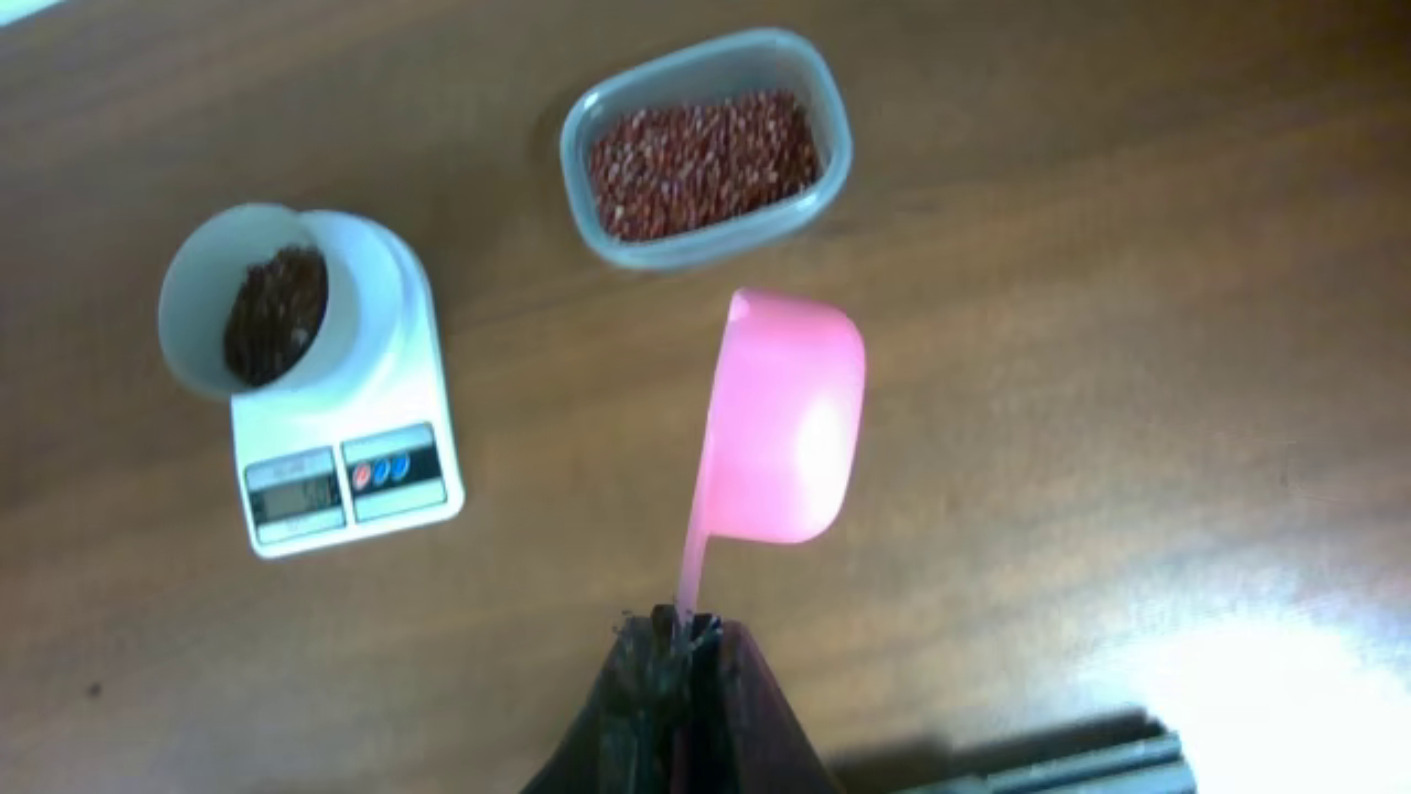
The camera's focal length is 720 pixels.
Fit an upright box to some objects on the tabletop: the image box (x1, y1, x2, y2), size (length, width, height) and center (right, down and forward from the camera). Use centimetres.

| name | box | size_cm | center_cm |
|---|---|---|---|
| white digital kitchen scale | [159, 205, 465, 558] | [21.7, 16.6, 8.0] | [-25.9, -1.4, 46.4] |

